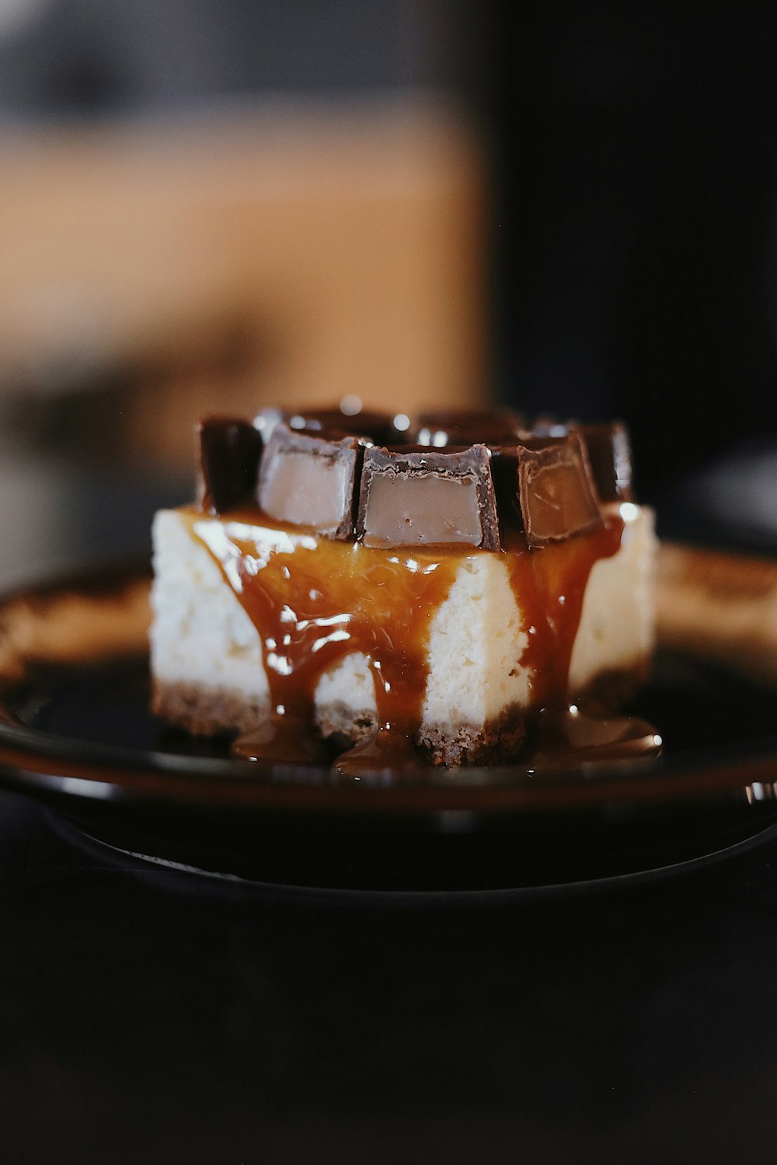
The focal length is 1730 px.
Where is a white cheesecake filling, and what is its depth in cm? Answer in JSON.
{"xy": [455, 631], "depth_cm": 26.5}
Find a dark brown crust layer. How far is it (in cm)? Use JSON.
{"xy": [365, 726], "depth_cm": 27.6}
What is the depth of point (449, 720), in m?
0.268
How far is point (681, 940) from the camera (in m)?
0.225
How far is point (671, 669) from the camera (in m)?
0.312
